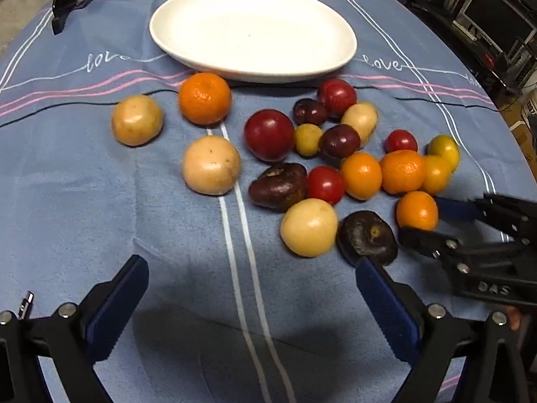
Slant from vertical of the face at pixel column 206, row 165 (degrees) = 69
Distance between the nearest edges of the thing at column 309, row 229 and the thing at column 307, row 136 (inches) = 2
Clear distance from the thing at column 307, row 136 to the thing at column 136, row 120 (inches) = 4
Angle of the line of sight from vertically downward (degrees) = 25
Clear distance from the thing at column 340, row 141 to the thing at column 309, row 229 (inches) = 2
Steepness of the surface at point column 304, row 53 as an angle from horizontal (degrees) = 2
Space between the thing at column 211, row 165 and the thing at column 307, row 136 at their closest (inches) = 2
